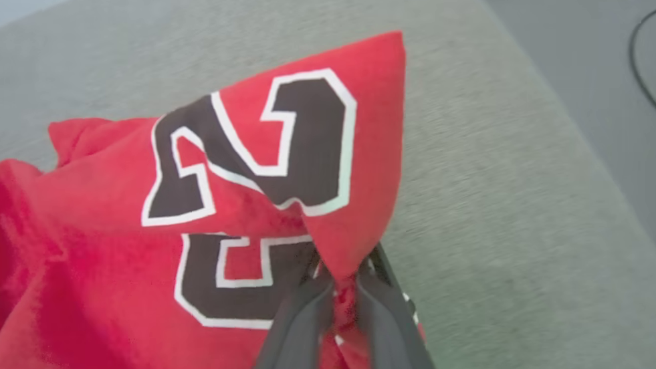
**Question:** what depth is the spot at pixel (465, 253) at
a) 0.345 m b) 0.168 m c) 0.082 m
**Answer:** b)

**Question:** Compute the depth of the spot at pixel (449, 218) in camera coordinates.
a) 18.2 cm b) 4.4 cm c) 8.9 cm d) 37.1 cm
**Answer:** a)

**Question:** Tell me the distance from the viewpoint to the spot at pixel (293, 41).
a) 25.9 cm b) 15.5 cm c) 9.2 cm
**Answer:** a)

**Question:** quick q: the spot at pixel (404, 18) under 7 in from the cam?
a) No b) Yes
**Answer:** a)

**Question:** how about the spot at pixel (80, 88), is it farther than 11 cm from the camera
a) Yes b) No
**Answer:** a)

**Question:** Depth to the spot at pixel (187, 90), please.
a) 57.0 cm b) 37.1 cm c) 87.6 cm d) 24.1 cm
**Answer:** d)

